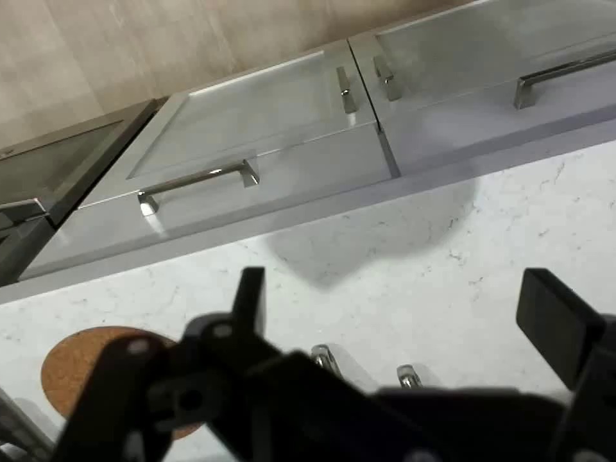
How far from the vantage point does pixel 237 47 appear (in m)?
1.203

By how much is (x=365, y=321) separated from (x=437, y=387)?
127 millimetres

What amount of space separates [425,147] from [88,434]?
1.516ft

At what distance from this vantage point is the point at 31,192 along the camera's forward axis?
2.469 ft

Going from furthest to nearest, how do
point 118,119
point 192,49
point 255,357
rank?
point 192,49, point 118,119, point 255,357

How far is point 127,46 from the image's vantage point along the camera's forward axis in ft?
3.953

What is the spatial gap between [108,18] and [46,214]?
739 mm

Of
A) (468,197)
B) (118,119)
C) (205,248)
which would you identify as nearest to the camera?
(468,197)

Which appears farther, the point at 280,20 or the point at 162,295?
the point at 280,20

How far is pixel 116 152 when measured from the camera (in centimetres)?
86.3

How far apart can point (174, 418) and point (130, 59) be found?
4.223 ft

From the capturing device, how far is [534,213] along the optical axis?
396mm

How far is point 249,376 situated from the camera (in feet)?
0.308

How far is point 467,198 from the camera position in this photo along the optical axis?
0.389m

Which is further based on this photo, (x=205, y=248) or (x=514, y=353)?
(x=514, y=353)

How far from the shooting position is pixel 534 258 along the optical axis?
0.420m

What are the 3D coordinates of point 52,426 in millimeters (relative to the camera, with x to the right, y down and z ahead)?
(-297, 228, 544)

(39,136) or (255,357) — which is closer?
(255,357)

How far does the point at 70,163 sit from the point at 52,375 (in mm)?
485

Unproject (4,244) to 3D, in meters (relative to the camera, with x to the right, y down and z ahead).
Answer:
(-0.375, 0.017, 0.576)

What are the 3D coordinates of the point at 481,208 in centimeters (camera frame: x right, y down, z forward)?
(14.4, -1.8, 39.3)

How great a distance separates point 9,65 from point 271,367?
4.792 ft

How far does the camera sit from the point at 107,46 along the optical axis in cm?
120.6
